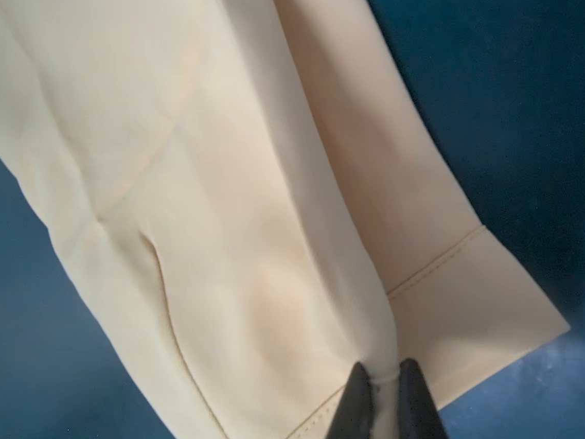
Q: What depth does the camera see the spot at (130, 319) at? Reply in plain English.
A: The distance from the camera to the spot at (130, 319) is 246 millimeters.
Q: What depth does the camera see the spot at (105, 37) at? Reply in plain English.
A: The distance from the camera to the spot at (105, 37) is 191 millimeters.
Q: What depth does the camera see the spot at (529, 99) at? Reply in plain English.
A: The distance from the camera to the spot at (529, 99) is 95 millimeters.
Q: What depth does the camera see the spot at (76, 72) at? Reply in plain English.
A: The distance from the camera to the spot at (76, 72) is 217 millimeters.
